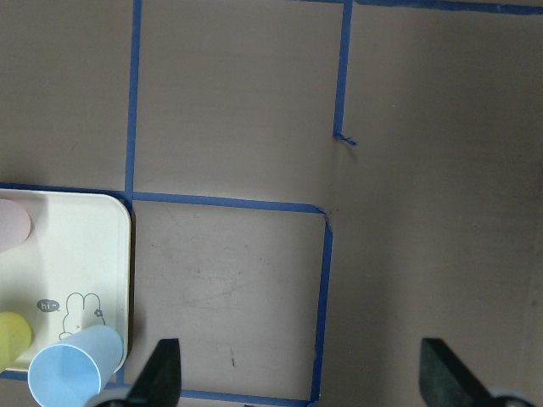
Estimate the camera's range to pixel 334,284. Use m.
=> That's 0.466 m.
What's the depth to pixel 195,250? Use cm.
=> About 47.0 cm from the camera.
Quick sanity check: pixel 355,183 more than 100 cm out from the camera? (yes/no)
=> No.
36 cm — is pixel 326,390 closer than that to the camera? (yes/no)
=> No.
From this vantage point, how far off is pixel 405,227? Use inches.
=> Estimated at 18.0 in.
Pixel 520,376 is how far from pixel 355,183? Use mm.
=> I get 303 mm.
